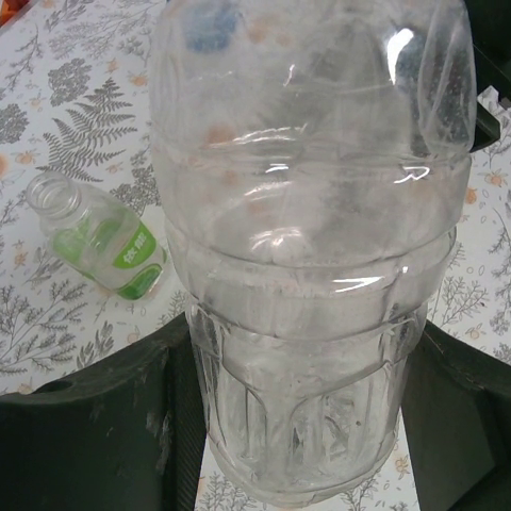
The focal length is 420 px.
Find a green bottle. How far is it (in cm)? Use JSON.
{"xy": [95, 233], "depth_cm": 28.4}
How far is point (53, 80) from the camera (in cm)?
49.7
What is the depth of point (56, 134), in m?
0.47
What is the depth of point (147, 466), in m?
0.08
